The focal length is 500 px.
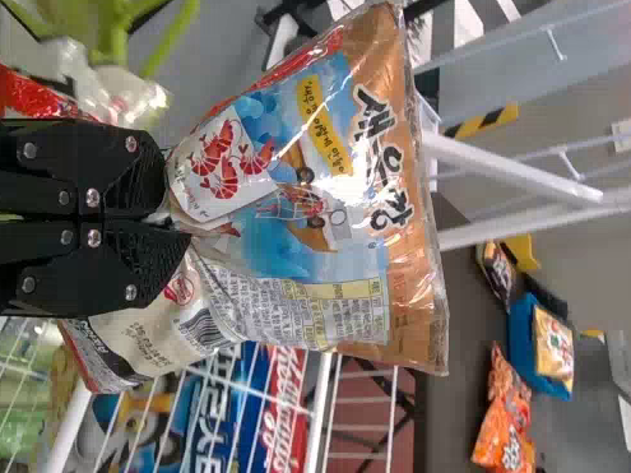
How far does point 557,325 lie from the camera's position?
1.416 meters

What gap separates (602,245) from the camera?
4.995ft

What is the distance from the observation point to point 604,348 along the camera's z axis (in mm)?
5189

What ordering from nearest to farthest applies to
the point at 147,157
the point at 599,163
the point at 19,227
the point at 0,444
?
1. the point at 19,227
2. the point at 147,157
3. the point at 0,444
4. the point at 599,163

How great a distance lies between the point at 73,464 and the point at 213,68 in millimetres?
1622

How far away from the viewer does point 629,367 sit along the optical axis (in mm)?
5219

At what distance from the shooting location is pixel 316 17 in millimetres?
2382

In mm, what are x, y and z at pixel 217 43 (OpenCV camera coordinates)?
(-378, -747, 1936)

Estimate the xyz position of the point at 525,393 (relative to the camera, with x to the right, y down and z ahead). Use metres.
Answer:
(0.557, 0.417, 1.311)

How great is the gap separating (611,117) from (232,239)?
1.805 metres

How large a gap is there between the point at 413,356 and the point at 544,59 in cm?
200.5

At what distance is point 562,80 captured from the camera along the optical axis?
5.831ft

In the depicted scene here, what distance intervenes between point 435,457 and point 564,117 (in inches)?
51.82

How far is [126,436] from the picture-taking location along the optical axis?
1.723 feet

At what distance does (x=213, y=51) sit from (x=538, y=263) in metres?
1.414

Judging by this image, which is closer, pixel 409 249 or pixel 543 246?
pixel 409 249

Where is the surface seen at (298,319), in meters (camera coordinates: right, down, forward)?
(-0.006, 0.031, 0.192)

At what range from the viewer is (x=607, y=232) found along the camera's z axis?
4.837 feet

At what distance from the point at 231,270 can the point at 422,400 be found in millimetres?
966

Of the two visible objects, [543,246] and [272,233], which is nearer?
[272,233]

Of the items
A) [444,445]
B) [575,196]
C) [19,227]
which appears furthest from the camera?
[444,445]

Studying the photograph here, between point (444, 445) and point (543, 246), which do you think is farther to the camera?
point (543, 246)

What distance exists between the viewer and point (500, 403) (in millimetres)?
1190
